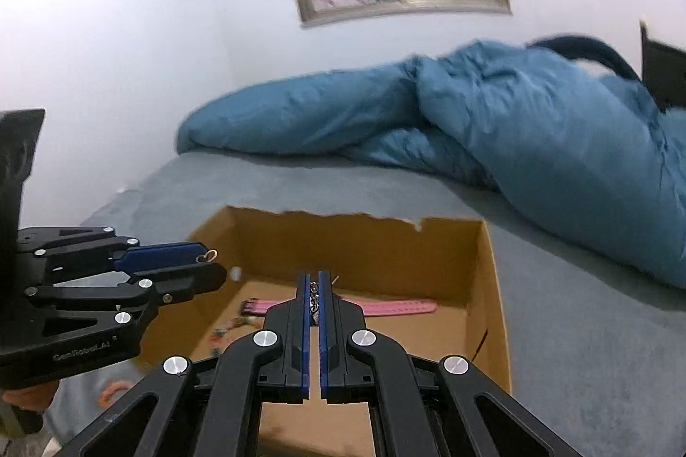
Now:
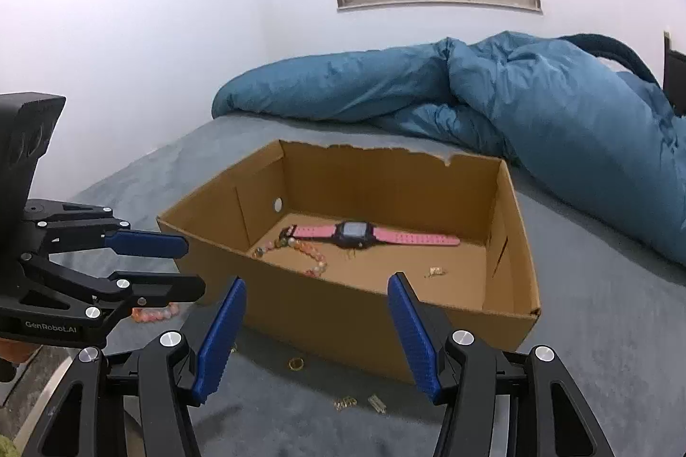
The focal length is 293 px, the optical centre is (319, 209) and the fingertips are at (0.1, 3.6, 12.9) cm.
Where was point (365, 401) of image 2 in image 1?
out of view
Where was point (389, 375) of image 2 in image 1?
out of view
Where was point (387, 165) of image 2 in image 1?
[349, 232]
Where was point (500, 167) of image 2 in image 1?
[480, 230]
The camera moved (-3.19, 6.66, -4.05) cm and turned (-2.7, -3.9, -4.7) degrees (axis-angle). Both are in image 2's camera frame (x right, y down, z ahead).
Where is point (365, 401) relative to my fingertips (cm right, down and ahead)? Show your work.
Same point in image 1: out of view, so can't triangulate
Depth by eye: about 19.0 cm
Right of the camera: about 3.6 cm
Down from the camera: about 14.9 cm
Offset = (right, down, depth) - fingertips = (3.6, 14.9, 19.0) - (0.1, 3.6, 12.9) = (3.5, 11.3, 6.1) cm
Between the fingers? no
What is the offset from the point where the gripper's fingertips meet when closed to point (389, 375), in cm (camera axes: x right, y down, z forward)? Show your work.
Same point in image 1: out of view, so can't triangulate
Depth by eye: about 20.0 cm
Right of the camera: about 5.6 cm
Down from the camera: about 13.2 cm
Offset = (right, down, depth) - fingertips = (5.6, 13.2, 20.0) - (0.1, 3.6, 12.9) = (5.5, 9.6, 7.1) cm
Between the fingers? no
